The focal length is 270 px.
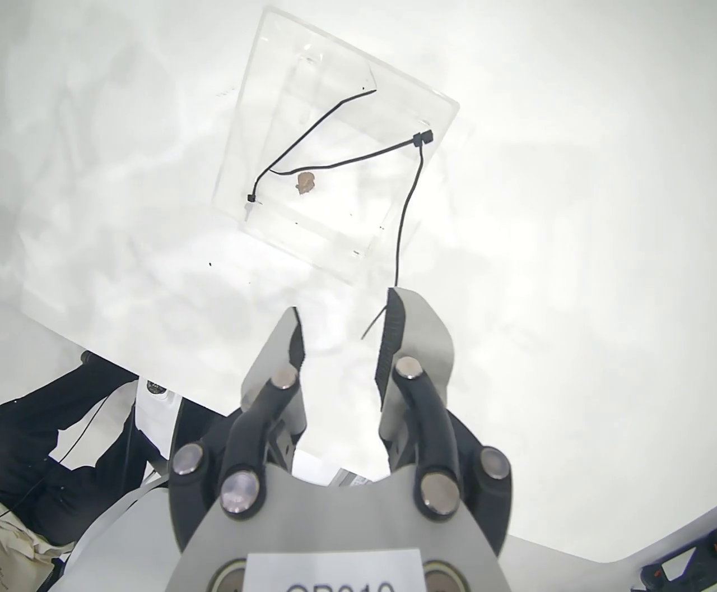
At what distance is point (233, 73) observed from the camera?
15.3 centimetres

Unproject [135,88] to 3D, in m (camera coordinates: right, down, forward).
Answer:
(-0.142, -0.138, 0.159)

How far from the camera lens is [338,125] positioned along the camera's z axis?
16.0cm

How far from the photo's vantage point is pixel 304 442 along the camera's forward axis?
271mm

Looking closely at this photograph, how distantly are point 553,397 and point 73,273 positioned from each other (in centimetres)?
42.3

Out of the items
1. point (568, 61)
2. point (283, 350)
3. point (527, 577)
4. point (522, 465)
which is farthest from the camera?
point (527, 577)

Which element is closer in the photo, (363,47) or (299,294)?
(363,47)

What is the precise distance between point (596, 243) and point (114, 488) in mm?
912

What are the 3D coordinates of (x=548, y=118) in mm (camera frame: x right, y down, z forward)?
(113, -105, 146)

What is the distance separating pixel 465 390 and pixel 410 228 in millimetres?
144

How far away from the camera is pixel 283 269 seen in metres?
0.202

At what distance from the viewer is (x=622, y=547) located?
0.947 feet

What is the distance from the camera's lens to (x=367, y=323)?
213 mm

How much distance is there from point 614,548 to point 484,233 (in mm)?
428

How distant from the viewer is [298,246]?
0.635ft

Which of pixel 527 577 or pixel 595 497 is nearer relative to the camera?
pixel 595 497

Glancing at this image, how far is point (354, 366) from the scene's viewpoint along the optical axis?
0.230 m
